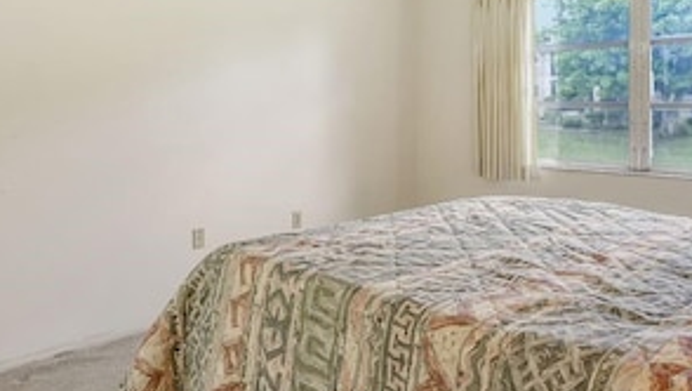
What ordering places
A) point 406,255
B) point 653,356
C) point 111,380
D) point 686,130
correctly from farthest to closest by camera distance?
point 686,130, point 111,380, point 406,255, point 653,356

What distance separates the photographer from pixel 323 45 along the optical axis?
13.7 feet

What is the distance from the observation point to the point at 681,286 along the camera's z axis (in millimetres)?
1551

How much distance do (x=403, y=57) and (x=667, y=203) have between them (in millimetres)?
2108

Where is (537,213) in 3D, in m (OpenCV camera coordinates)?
(0.76, 0.06, 2.49)

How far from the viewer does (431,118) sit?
15.7ft

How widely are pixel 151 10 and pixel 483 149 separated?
2.39 meters

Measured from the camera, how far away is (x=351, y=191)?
451 cm

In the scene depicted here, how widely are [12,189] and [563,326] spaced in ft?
8.42

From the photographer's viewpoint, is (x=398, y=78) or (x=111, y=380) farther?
(x=398, y=78)

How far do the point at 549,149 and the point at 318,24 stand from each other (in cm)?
180

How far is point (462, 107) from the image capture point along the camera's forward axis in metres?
4.59

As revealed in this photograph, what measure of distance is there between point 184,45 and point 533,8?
7.53ft

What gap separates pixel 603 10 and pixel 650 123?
791mm

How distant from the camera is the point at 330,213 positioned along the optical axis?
4382mm

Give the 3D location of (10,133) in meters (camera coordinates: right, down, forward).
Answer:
(-1.53, -0.30, 2.89)

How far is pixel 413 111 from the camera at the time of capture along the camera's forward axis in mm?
4866

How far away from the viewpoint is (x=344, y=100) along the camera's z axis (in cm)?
439

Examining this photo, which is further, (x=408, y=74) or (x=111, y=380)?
(x=408, y=74)

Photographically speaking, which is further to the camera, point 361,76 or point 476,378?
point 361,76

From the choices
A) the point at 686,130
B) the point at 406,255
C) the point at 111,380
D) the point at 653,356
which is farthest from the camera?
the point at 686,130

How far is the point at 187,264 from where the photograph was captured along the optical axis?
359 centimetres

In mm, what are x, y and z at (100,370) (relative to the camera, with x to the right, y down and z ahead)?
(-1086, 762, 2905)
